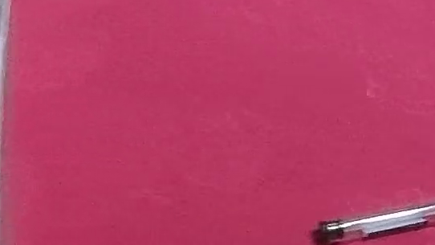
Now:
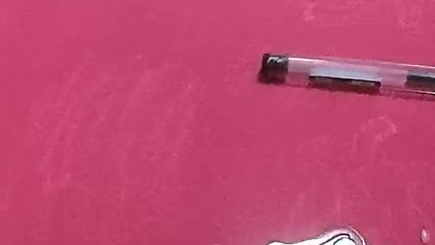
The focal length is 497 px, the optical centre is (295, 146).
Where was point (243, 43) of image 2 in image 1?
[313, 105]
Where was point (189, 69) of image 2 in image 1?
[266, 120]
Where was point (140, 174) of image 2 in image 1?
[213, 200]
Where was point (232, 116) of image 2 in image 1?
[296, 168]
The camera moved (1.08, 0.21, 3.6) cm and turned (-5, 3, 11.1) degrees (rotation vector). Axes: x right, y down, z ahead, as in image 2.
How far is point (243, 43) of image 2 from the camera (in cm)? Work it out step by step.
In image 1: (313, 105)
Lens distortion: small
With the camera's turn undone = (313, 105) rotated by (5, -3, -11.1) degrees = (275, 61)
Parallax in x = 275 - 243 = 32 px
Pixels from centre = 275 - 295 = -20 px
Depth = (focal length × move right - pixels from centre × move ahead) / parallax = (497 × 1.08 - (-20) × 3.6) / 32 = (536.76 - (-72)) / 32 = 608.76 / 32 = 19.0 cm
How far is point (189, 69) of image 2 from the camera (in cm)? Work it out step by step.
In image 1: (266, 120)
Lens distortion: small
With the camera's turn undone = (266, 120) rotated by (5, -3, -11.1) degrees = (231, 85)
Parallax in x = 231 - 189 = 42 px
Pixels from centre = 231 - 295 = -64 px
Depth = (focal length × move right - pixels from centre × move ahead) / parallax = (497 × 1.08 - (-64) × 3.6) / 42 = (536.76 - (-230.4)) / 42 = 767.16 / 42 = 18.3 cm
